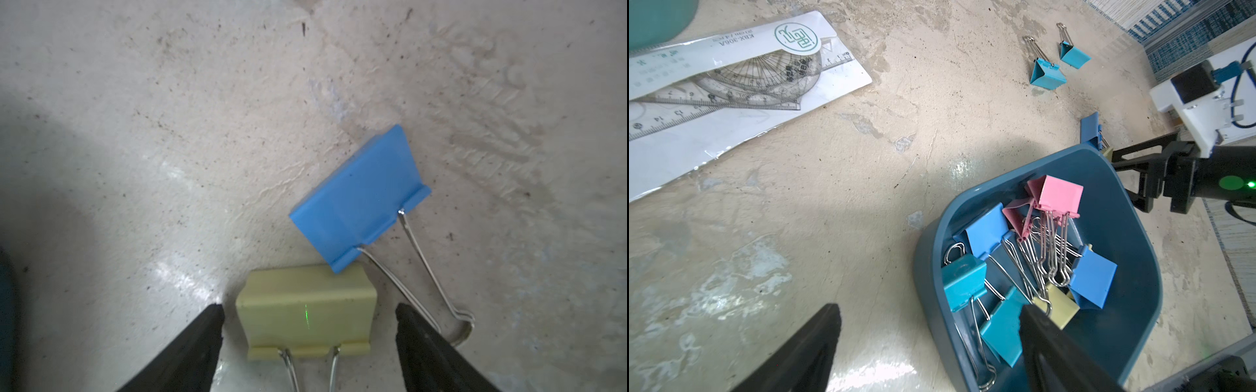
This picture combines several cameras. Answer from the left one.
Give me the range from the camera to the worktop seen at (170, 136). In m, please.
0.101 meters
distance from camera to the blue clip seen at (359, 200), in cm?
8.6 centimeters
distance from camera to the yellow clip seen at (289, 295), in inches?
3.3 inches
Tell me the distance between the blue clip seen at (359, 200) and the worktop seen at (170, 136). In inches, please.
3.5 inches
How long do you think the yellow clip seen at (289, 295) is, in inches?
2.1 inches
